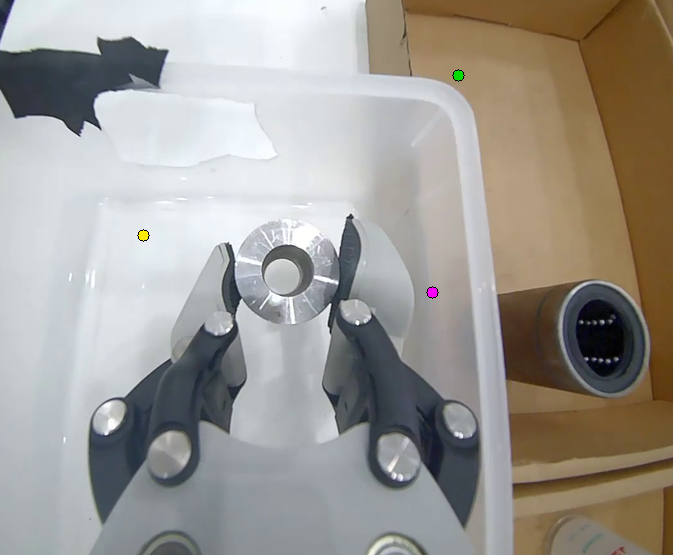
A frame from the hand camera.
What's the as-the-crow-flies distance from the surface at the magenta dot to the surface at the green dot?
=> 8.0 inches
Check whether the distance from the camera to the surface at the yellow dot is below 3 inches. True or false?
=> false
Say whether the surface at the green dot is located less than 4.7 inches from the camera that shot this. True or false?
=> false
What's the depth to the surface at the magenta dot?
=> 5.1 inches
